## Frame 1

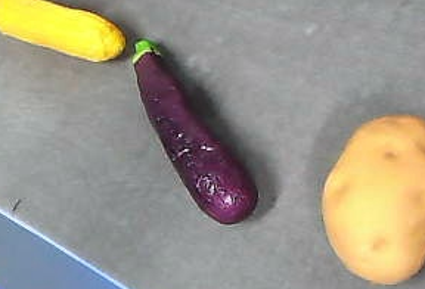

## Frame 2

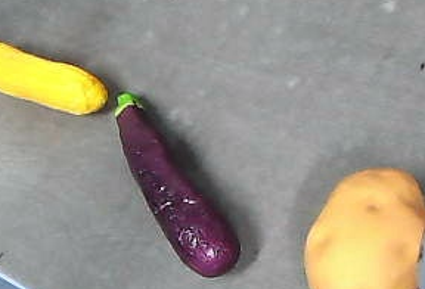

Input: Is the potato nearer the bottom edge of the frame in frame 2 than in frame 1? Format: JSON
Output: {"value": "yes"}
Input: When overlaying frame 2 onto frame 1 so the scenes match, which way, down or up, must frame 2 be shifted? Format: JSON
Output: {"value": "up"}
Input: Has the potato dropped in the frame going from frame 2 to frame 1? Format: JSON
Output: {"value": "no"}
